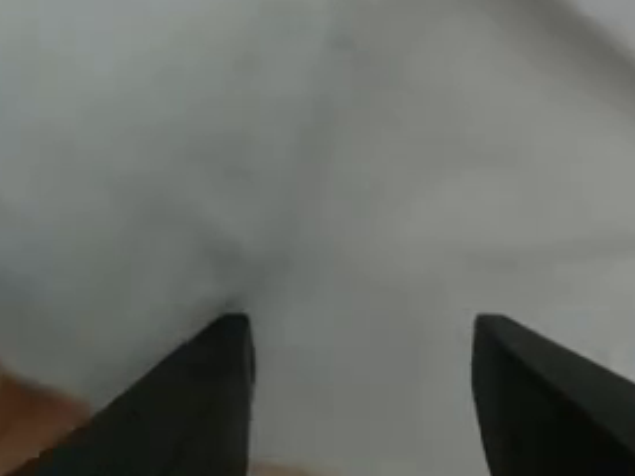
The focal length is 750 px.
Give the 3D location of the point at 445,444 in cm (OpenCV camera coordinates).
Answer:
(2.2, 3.6, 13.1)

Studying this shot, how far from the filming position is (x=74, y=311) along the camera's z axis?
0.107 metres

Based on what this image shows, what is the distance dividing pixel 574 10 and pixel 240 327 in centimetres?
8.4

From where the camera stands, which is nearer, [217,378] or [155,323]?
[217,378]

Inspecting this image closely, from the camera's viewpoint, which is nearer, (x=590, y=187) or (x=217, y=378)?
(x=217, y=378)

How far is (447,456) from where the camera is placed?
0.131m

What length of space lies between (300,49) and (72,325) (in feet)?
0.177

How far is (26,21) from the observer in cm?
10.0

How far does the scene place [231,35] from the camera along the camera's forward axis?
11.1 cm

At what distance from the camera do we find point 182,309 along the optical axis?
0.371ft

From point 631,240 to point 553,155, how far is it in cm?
2.4

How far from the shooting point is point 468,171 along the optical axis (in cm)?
12.8

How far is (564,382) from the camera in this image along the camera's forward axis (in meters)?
0.081

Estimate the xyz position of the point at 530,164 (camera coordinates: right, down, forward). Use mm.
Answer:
(38, -13, 132)

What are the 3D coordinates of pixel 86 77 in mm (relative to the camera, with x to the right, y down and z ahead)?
(-32, -23, 103)

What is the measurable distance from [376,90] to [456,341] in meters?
0.045

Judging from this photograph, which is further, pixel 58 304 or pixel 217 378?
pixel 58 304

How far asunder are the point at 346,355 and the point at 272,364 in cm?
1.3

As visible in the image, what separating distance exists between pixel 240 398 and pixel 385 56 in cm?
6.2

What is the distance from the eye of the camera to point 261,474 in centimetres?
12.0

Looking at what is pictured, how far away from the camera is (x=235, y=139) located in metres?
0.113
